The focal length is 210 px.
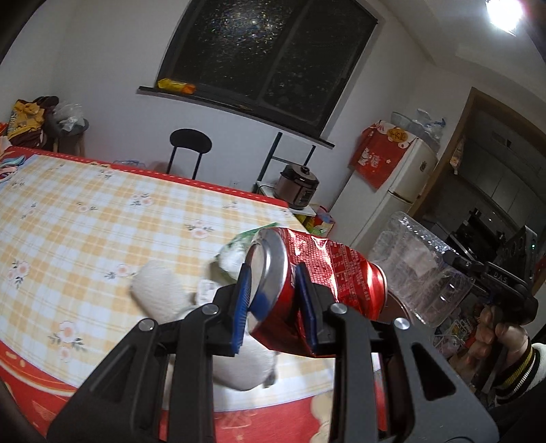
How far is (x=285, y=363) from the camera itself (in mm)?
293

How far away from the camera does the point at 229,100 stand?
1280mm

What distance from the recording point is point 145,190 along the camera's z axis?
1.673 ft

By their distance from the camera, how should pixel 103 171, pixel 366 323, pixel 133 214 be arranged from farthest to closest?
pixel 103 171 → pixel 133 214 → pixel 366 323

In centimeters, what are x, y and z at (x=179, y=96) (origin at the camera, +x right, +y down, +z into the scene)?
(-57.6, -75.5, 104.3)

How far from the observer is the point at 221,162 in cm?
147.7

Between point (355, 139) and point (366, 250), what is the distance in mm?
1049

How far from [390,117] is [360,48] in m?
0.75

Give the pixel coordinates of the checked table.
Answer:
(85, 218)

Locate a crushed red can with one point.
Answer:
(317, 279)

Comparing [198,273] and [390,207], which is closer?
[198,273]

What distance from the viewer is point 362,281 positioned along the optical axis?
0.12m

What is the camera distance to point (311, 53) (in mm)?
1266

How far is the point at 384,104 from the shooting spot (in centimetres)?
157.5

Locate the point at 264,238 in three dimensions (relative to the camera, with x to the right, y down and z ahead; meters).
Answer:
(-0.005, 0.012, 0.125)

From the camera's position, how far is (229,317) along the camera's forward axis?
0.07m

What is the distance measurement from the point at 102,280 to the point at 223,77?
1.42 metres

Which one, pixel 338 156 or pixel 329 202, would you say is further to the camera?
pixel 329 202

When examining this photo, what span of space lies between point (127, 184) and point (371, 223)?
1651 millimetres
